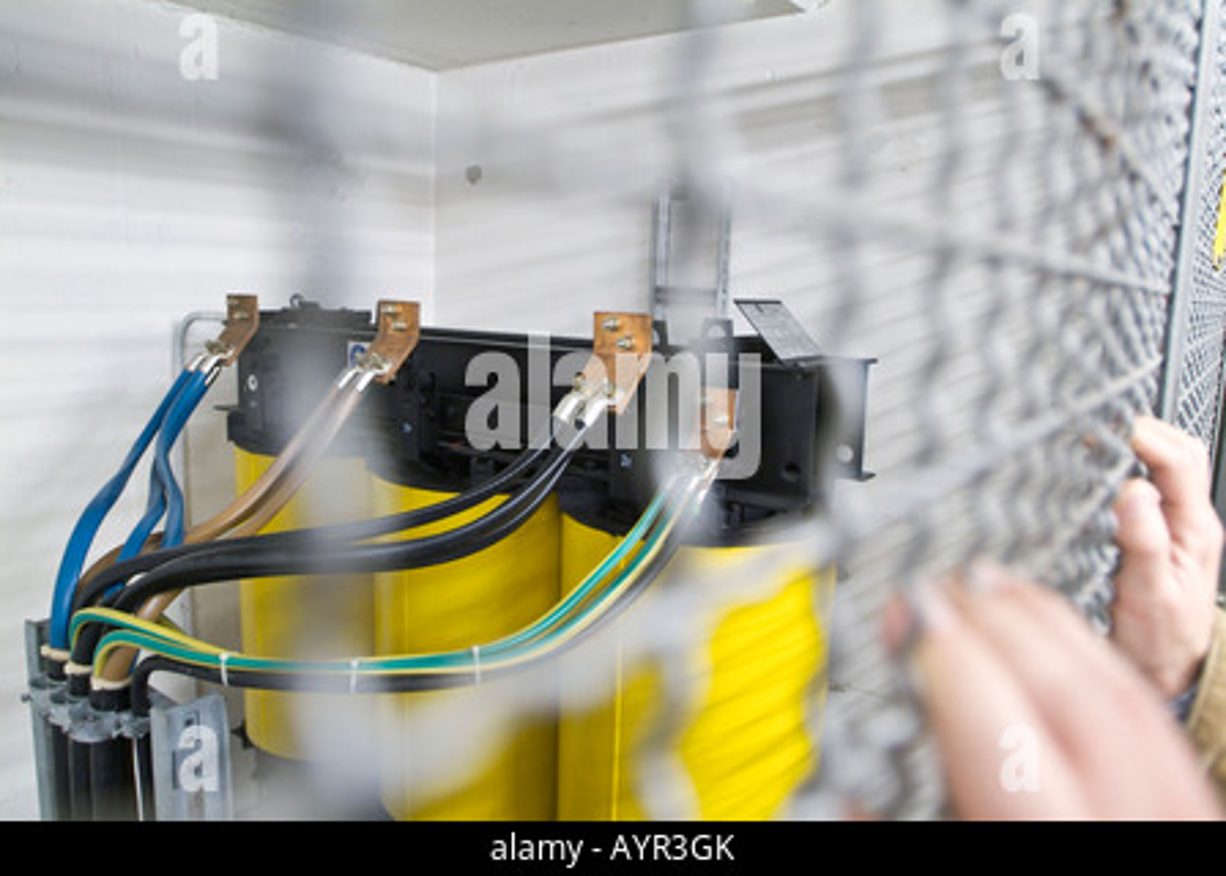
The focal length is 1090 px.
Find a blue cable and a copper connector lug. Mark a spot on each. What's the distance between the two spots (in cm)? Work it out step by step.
Blue cable: at (99, 518), depth ≈ 117.9 cm
Copper connector lug: at (617, 357), depth ≈ 111.6 cm
Difference in the image plane ≈ 58.4 cm
Depth difference = 117.9 − 111.6 = 6.3 cm
Total distance = √(difference in the image plane² + depth difference²) = √(58.4² + 6.3²) = 58.7 cm
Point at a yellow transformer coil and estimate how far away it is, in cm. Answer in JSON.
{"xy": [466, 625], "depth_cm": 127.7}
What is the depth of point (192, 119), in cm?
160.8
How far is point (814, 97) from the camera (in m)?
1.755
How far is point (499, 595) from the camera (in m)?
1.289
